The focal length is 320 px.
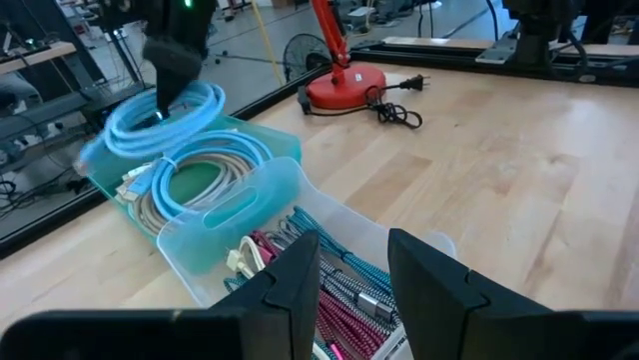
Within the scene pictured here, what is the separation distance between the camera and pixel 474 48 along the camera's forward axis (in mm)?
639

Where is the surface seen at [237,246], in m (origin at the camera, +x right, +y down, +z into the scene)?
(-0.086, 0.064, 0.327)

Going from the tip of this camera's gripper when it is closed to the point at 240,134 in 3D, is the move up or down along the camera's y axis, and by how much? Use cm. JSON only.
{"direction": "up", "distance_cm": 8.0}

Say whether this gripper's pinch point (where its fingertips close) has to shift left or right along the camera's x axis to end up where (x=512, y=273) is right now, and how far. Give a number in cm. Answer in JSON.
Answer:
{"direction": "right", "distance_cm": 14.8}

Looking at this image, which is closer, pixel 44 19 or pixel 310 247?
pixel 310 247

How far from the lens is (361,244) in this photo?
30.6 cm

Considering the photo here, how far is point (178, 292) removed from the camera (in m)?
0.31

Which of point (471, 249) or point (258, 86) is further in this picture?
point (258, 86)

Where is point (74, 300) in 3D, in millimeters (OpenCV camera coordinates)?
(-254, 120, 327)

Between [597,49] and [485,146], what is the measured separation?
0.36 meters

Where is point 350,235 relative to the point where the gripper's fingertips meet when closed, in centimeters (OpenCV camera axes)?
(1.8, 3.2, 20.7)

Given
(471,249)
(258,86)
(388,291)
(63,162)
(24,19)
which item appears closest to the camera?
(388,291)

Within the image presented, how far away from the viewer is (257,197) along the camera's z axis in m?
0.33

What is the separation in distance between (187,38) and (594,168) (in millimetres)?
465

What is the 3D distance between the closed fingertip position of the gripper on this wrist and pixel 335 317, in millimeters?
159

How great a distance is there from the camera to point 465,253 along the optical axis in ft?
0.95

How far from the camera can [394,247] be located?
0.10m

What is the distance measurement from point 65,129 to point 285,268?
3.15 m

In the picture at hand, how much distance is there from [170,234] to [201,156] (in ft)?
0.48

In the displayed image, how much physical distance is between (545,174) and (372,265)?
22.7 centimetres

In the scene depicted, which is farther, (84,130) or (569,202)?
(84,130)

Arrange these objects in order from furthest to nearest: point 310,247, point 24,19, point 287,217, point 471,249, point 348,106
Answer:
point 24,19 → point 348,106 → point 287,217 → point 471,249 → point 310,247

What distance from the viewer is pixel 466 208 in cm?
33.3

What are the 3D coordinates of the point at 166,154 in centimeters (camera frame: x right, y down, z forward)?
(-17.0, -3.1, 35.2)

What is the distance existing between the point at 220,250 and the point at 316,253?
0.26 meters

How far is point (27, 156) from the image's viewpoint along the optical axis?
2356 millimetres

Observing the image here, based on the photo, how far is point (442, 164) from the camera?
399 mm
